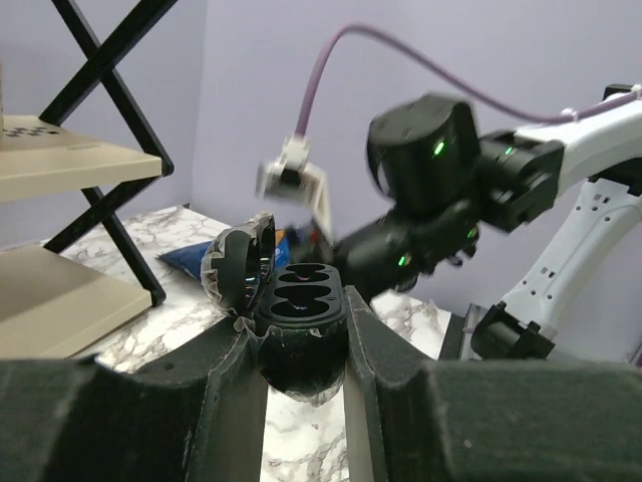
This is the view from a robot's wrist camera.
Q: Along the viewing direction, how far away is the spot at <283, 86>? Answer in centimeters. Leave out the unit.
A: 85.4
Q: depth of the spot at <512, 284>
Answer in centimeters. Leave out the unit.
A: 77.5
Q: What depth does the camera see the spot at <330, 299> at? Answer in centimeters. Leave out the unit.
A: 12.3
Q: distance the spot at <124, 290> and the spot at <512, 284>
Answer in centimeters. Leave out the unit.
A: 69.3
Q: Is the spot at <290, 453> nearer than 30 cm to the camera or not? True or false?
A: False.
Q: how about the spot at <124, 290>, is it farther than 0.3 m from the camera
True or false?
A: True.
